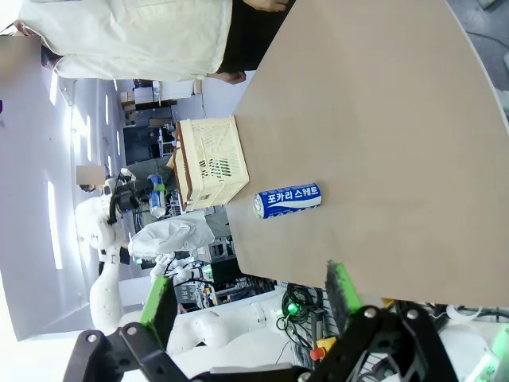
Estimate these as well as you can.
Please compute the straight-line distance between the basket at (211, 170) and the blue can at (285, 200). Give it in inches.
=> Roughly 17.0 inches in a straight line.
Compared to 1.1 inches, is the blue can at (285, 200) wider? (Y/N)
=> Y
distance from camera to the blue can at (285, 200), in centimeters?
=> It's roughly 54.6 centimeters from the lens.
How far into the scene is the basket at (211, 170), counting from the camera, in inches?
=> Looks like 36.1 inches.
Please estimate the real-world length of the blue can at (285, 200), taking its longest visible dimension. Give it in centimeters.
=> Approximately 13.8 centimeters.
